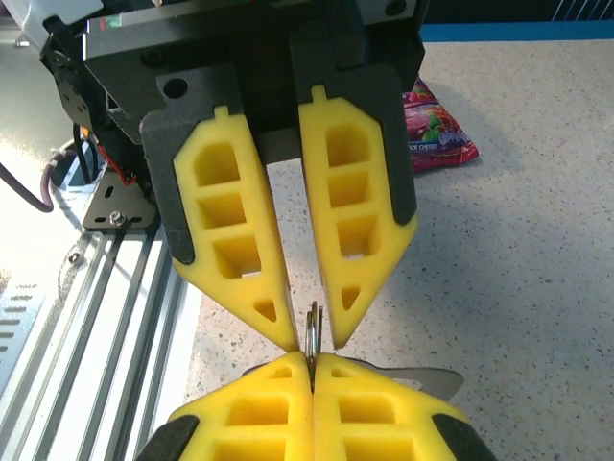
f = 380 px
left or right of the jaws: the snack bag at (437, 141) right
Does the TCP fall short of the snack bag after 80 centimeters along its heading? Return a boolean. False
